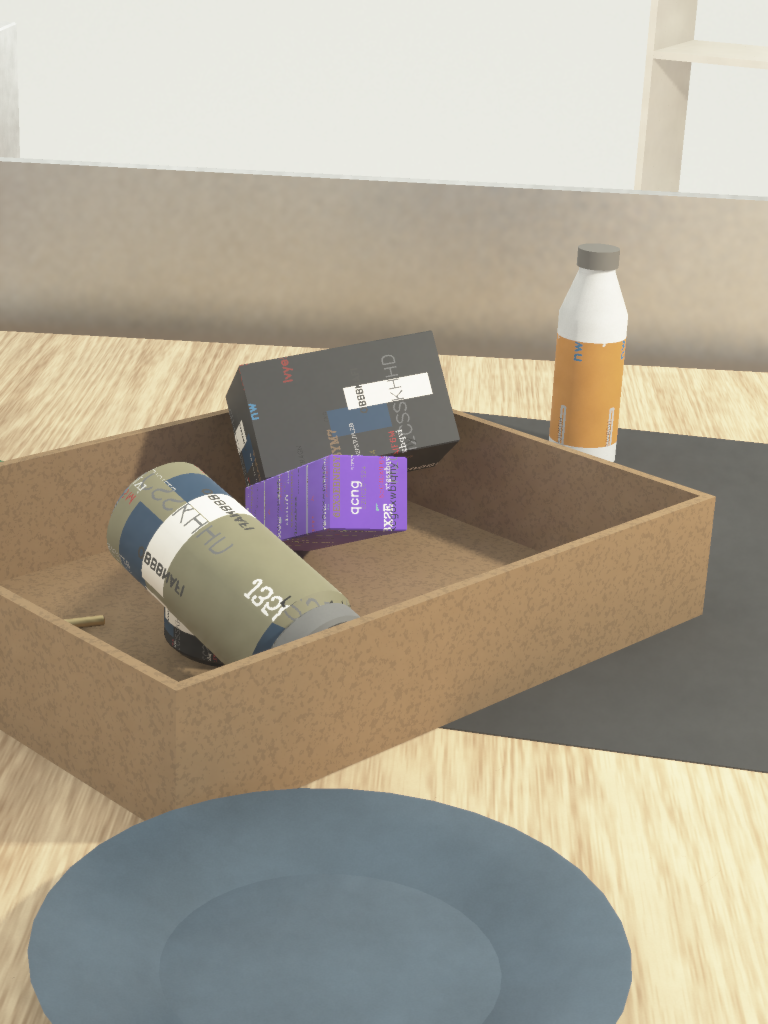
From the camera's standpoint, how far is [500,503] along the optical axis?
3.896 feet

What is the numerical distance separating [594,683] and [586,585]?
5.4cm

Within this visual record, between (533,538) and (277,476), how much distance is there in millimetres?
192

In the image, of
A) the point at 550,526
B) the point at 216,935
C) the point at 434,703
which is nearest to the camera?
the point at 216,935

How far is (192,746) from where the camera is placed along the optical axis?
2.690 feet

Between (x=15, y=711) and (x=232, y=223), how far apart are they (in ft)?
2.642

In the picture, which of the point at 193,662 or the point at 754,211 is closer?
the point at 193,662

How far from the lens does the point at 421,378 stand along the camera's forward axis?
1.131m

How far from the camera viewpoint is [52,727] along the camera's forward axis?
2.901ft

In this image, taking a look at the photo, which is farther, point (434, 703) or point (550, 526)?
point (550, 526)

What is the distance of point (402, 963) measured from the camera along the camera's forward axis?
29.22 inches

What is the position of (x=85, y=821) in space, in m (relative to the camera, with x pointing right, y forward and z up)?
(-0.137, 0.843, -0.142)

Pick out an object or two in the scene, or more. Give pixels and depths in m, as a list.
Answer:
- bottle (590, 356): 1.311 m

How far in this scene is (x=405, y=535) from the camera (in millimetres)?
1188

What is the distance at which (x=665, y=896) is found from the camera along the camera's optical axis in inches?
31.69

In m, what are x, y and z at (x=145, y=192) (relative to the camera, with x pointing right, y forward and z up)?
(-0.211, 1.622, 0.282)

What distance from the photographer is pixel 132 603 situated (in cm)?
106.7

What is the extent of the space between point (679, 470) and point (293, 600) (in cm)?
52.4
